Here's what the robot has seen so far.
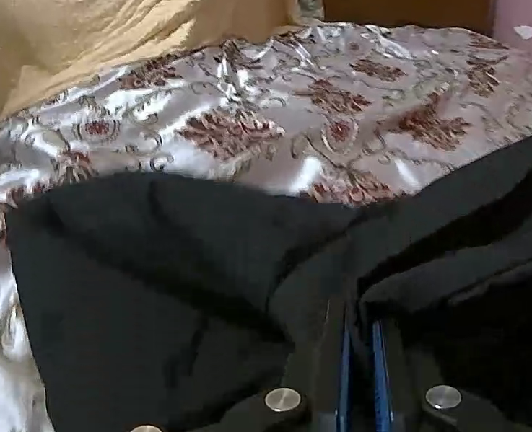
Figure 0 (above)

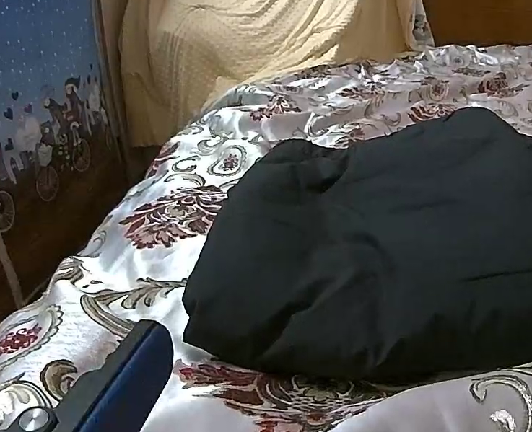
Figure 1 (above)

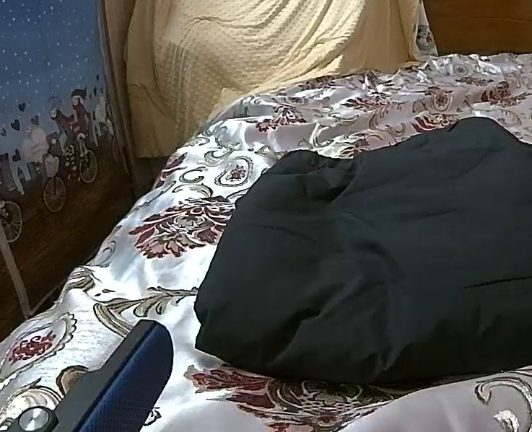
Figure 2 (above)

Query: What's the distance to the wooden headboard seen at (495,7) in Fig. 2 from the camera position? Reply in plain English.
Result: About 162.6cm.
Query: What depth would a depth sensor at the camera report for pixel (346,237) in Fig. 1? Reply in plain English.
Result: It's roughly 30.7cm from the lens.
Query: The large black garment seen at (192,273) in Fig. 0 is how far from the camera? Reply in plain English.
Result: 18.6cm from the camera.
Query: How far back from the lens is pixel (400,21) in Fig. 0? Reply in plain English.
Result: I'd say 142.2cm.
